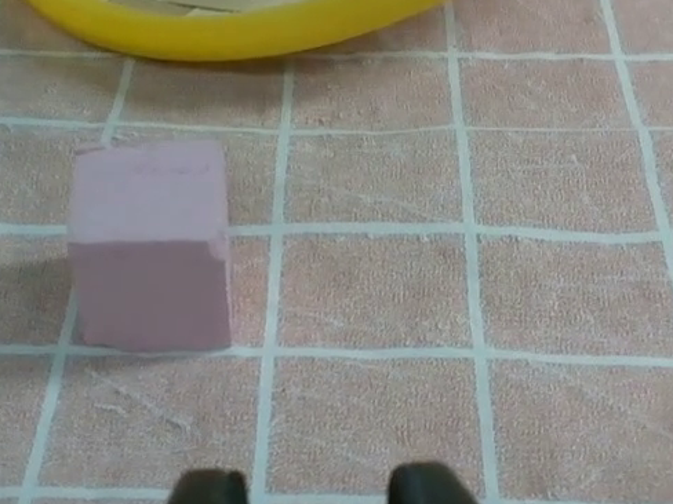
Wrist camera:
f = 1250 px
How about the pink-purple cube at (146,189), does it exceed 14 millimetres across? yep
